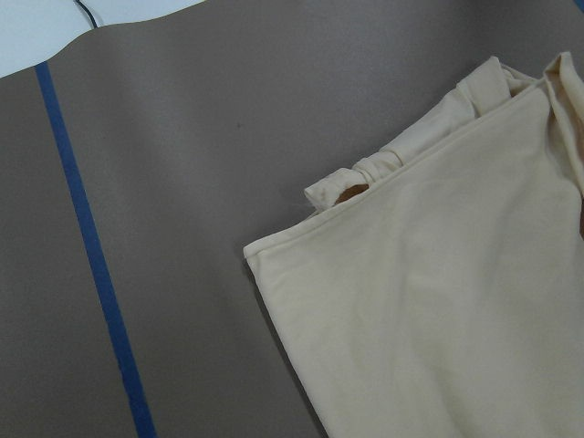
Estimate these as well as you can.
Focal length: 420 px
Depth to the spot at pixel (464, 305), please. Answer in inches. 10.2 inches.
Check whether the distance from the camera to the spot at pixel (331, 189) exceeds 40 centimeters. No.
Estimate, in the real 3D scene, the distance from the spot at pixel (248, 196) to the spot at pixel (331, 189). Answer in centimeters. 5.7 centimeters.
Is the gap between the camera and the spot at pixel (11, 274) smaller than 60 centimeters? Yes.
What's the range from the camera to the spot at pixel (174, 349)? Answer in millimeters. 260 millimeters.
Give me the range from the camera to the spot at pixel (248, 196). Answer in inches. 11.4 inches.
